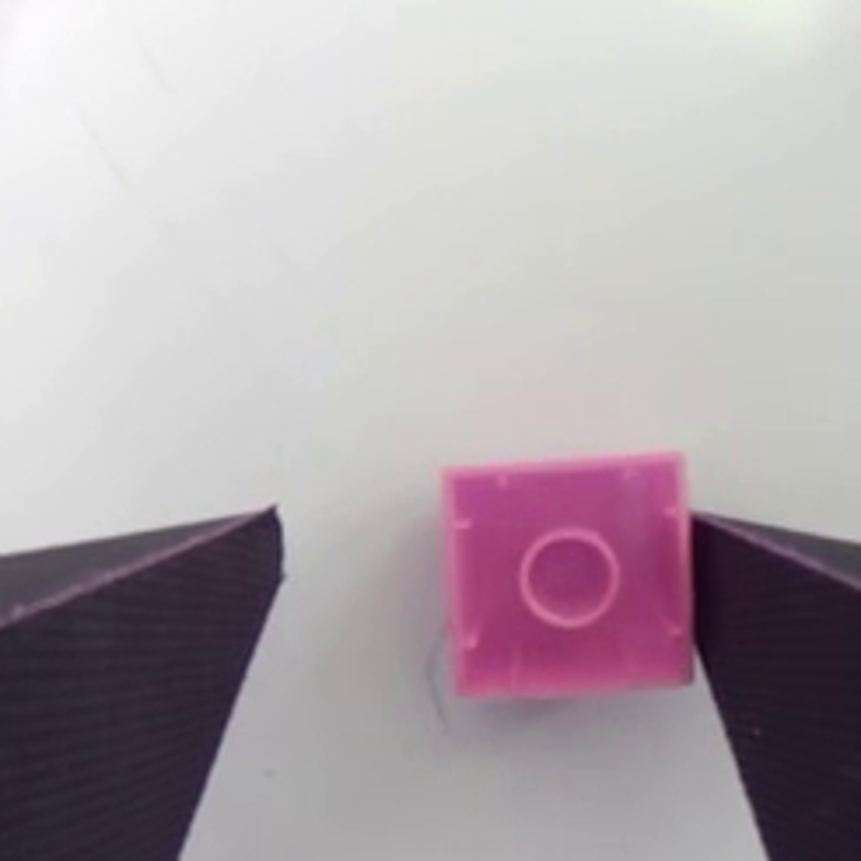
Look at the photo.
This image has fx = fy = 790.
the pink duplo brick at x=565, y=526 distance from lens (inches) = 3.9
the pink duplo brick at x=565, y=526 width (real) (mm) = 31
